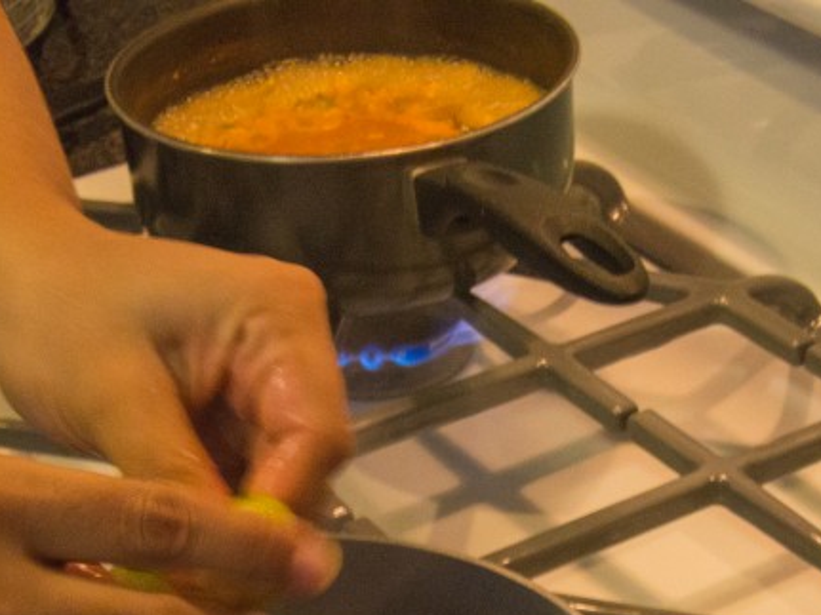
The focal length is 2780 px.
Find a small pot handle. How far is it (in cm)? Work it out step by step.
Location: (534, 227)
Opposite edges: (418, 174), (648, 284)
Apparent size = sqrt((648 - 418)^2 + (284 - 174)^2) = 255 px
True size: about 9.0 cm
Distance = focal length * true size / apparent size = 2780 * 9.0 / 255 = 98.1 cm
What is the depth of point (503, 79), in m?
1.14
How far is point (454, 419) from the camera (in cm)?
104.1
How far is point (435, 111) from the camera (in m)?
1.13
